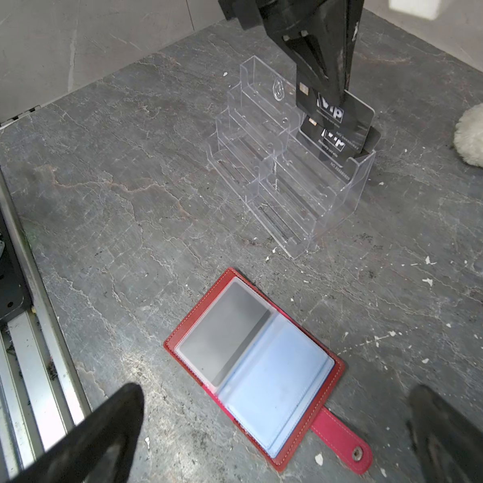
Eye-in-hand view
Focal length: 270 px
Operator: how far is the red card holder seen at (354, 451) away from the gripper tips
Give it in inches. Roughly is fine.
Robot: Around 7 inches
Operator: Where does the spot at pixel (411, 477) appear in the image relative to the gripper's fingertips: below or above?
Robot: Below
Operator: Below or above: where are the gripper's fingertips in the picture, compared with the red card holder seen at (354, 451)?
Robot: Above
